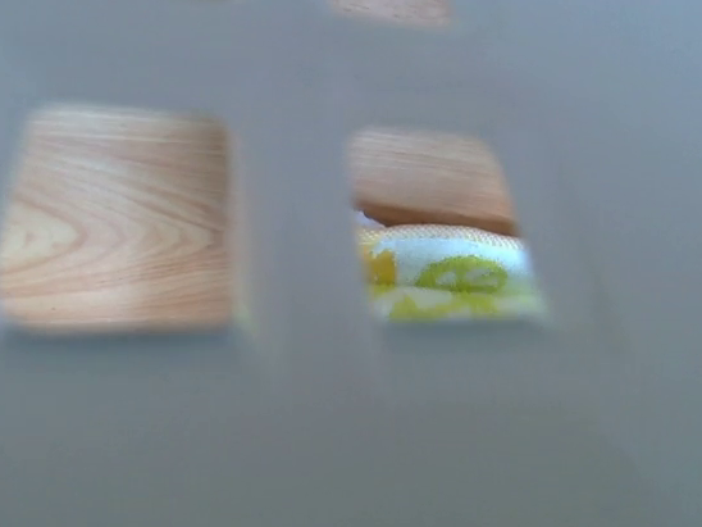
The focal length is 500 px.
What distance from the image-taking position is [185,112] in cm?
11.2

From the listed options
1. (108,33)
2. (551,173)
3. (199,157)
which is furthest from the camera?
(551,173)

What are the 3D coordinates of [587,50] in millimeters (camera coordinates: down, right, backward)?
(-51, 56, -120)

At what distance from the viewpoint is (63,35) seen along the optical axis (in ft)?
0.31

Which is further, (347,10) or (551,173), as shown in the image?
(551,173)

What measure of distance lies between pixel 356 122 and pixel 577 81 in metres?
0.06

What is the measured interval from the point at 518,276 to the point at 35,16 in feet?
0.51

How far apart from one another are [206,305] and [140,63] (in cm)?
8.6

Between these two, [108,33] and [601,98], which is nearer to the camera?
[108,33]

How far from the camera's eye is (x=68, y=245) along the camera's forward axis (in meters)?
0.14

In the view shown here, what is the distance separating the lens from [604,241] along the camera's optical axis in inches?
6.89

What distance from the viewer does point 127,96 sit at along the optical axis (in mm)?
107

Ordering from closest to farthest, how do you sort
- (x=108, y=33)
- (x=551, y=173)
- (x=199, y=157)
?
(x=108, y=33) → (x=199, y=157) → (x=551, y=173)

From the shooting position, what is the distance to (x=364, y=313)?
0.16m

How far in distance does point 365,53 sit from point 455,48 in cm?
2.1

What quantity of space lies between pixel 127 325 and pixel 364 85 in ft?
0.37

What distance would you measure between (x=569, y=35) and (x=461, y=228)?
0.201 feet

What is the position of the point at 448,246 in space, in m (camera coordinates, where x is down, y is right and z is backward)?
(-0.005, 0.031, -0.160)

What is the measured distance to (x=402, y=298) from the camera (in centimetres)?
16.8

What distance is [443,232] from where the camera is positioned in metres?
0.16

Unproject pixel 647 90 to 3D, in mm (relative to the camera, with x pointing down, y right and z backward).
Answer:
(-45, 78, -132)

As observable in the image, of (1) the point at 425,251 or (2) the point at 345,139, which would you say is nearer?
(2) the point at 345,139

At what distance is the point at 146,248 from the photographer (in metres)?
0.14
